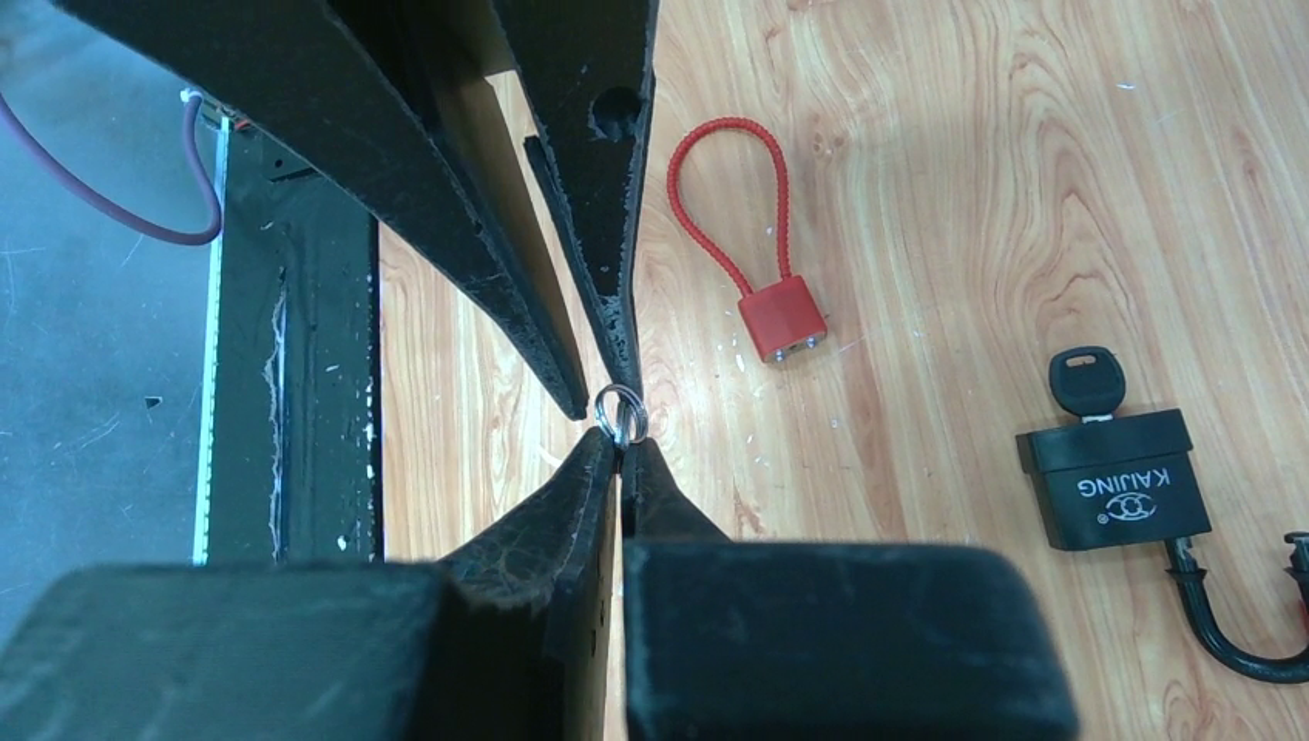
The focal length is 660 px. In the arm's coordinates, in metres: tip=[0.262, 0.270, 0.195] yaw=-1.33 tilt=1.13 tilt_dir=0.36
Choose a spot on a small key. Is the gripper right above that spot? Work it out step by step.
Small key: at (1089, 385)
Spot straight below the gripper: (729, 491)
Gap right in the picture ≈ 0.151 m
Gap up in the picture ≈ 0.038 m
Picture right, in the arm's axes = (cos(yaw), sin(yaw)) = (cos(-1.33), sin(-1.33)) = (0.238, -0.971)
Picture up, in the arm's axes = (-sin(yaw), cos(yaw)) = (0.971, 0.238)
Move = gap right × picture right + gap up × picture up = 0.151 × (0.238, -0.971) + 0.038 × (0.971, 0.238) = (0.073, -0.138) m
Target = tip + move = (0.262, 0.270) + (0.073, -0.138) = (0.335, 0.132) m
Distance to move = √(0.073² + (-0.138)²) = 0.156 m
Lined up (within 0.02 m)? 0.156 ≥ 0.02, so no
